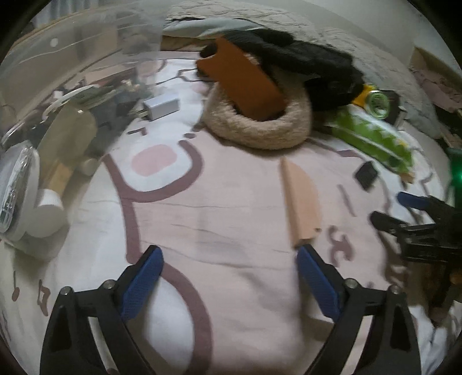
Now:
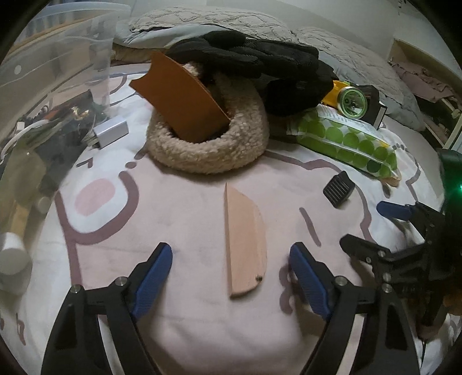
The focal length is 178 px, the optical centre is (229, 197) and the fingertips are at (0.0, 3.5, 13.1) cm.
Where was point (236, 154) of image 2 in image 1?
[290, 135]
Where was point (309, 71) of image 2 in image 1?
[345, 74]
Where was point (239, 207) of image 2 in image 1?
[298, 177]
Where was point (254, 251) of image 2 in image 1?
[311, 210]
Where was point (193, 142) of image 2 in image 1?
[256, 120]
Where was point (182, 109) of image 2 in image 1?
[248, 91]
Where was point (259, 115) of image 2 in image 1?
[308, 106]
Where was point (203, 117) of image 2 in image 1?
[266, 100]
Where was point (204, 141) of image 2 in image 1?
[266, 120]
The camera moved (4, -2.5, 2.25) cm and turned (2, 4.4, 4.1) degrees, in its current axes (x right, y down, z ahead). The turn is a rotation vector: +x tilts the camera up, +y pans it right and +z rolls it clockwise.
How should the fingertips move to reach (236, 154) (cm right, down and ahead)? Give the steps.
In image 1: (290, 135)
Lens distortion: too large to triangulate
Estimated depth: about 15.2 cm
Right of the camera = (x - centre x) * depth / focal length = (236 - 229) * 15.2 / 178 = 0.6 cm
Down from the camera = (y - centre y) * depth / focal length = (154 - 197) * 15.2 / 178 = -3.7 cm
Offset = (right, down, depth) - fingertips = (0.6, -3.7, 15.2) - (0.0, 3.5, 13.1) = (0.6, -7.2, 2.1) cm
Is that point where the fingertips would close? no
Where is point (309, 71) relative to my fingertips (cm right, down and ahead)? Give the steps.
In image 1: (345, 74)
Lens distortion: too large to triangulate
Estimated depth: about 13.0 cm
Right of the camera: about 8.0 cm
Down from the camera: about -12.6 cm
Offset = (right, down, depth) - fingertips = (8.0, -12.6, 13.0) - (0.0, 3.5, 13.1) = (8.0, -16.1, -0.1) cm
Is that point where the fingertips would close? no
